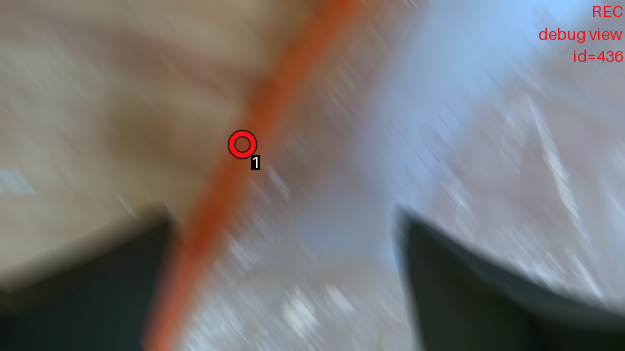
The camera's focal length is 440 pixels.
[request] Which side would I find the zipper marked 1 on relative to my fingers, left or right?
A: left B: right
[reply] A
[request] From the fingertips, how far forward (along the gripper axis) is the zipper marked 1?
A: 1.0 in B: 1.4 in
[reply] B
